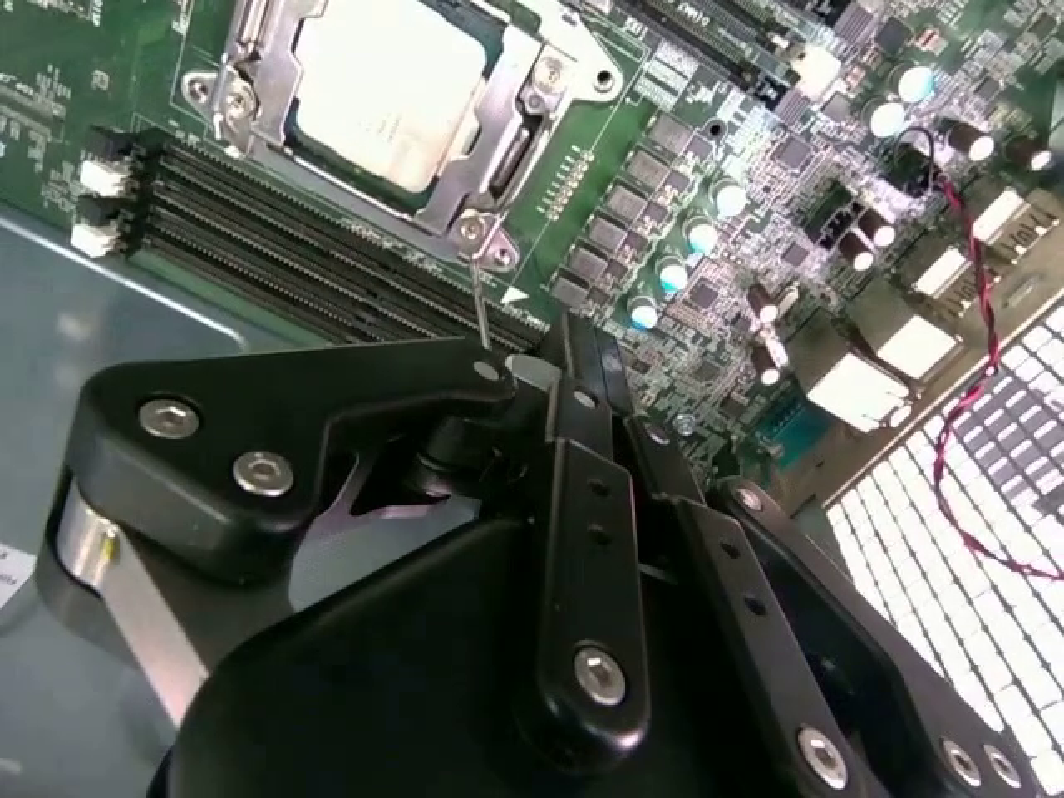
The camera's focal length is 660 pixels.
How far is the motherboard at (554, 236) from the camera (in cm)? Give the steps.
True size ≈ 26.5 cm
Edge pixels: (72, 236), (1043, 236)
Size in the image = 1043 − 72 = 971 px
Depth = focal length × true size ÷ size in the image = 660 × 26.5 ÷ 971 = 18.0 cm
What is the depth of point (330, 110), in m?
0.17
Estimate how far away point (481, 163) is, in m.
0.18
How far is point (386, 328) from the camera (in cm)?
21.5
